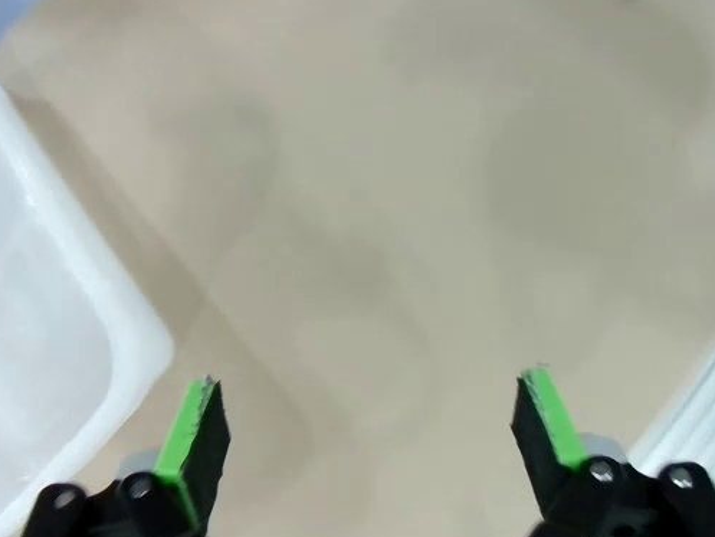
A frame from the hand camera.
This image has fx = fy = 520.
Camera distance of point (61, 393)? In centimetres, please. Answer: 31.8
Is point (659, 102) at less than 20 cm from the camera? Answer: no
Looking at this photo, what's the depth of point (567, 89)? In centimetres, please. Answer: 34.2
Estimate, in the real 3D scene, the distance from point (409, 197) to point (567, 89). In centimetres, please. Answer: 14.5
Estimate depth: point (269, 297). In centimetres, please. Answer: 32.9
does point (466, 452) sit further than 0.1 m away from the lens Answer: yes
